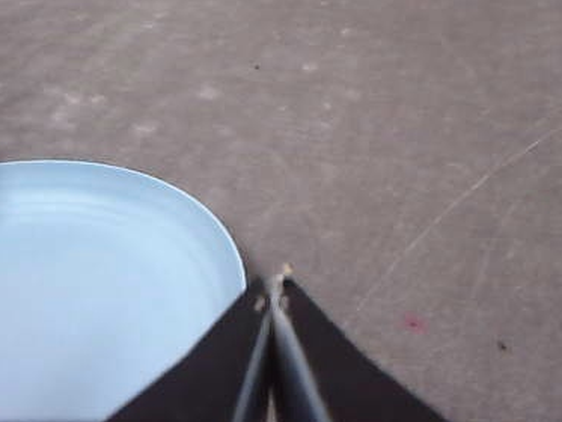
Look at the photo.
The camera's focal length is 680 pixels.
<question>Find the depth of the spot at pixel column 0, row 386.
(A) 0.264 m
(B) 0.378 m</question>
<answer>(A)</answer>
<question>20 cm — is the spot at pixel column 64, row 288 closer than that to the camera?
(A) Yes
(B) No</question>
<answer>(B)</answer>
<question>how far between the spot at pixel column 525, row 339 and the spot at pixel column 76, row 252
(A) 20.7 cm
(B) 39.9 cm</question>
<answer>(A)</answer>
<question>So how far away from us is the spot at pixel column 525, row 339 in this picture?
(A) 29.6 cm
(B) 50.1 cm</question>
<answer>(A)</answer>
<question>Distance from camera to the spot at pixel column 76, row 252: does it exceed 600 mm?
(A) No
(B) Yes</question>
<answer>(A)</answer>
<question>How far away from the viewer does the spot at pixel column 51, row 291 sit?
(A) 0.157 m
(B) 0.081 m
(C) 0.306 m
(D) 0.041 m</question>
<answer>(C)</answer>
